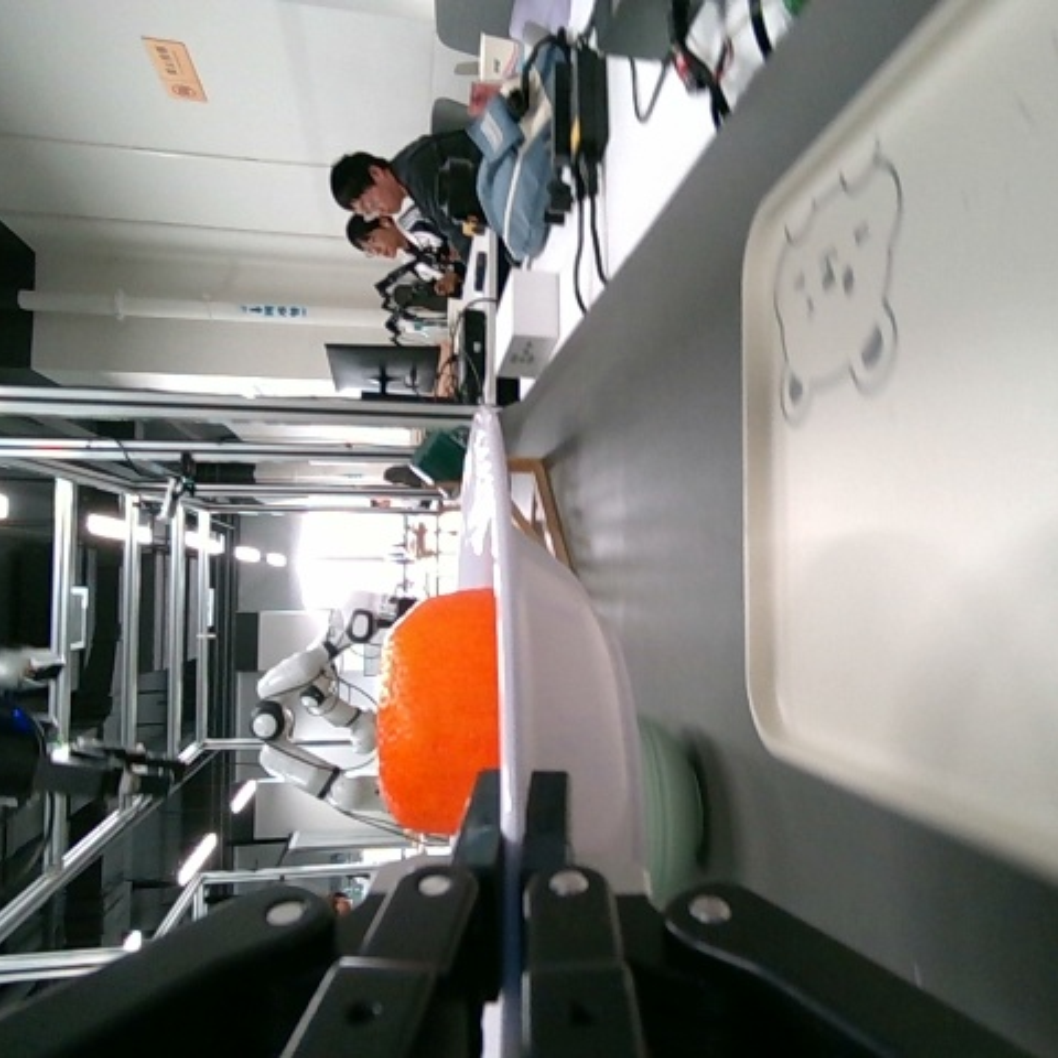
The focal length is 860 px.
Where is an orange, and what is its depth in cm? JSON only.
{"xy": [439, 710], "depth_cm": 20.8}
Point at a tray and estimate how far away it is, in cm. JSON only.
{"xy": [1019, 441], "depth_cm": 25.8}
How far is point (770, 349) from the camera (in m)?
0.44
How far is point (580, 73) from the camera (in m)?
0.90
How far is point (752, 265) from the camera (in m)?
0.45
